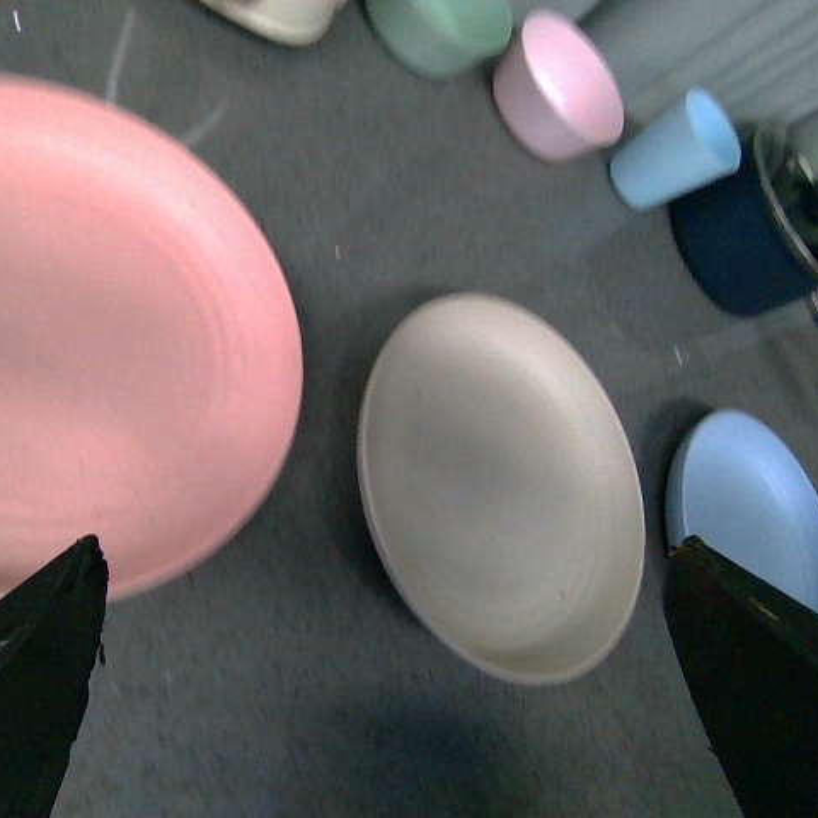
What's the camera's distance to the pink plate at (40,331)?
Options: 1.9 in | 11.5 in | 3.5 in | 6.3 in
11.5 in
Compared with the jaws, is the pink plate at (40,331) on the left or the right?
Options: right | left
left
